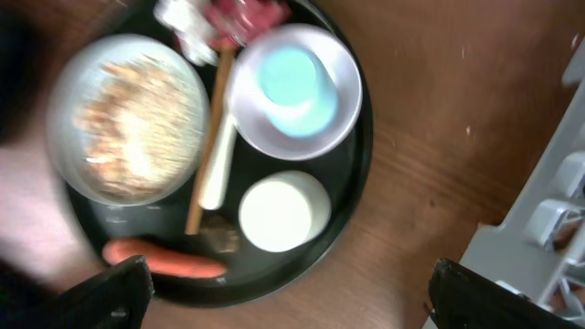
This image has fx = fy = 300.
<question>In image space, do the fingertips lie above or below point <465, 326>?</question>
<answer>The fingertips appear above point <465, 326> in the photo.</answer>
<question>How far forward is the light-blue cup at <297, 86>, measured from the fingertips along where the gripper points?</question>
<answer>16.3cm more.</answer>
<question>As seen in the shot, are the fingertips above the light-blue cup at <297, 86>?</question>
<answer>No.</answer>
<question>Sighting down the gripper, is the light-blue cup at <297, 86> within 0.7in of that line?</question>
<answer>no</answer>
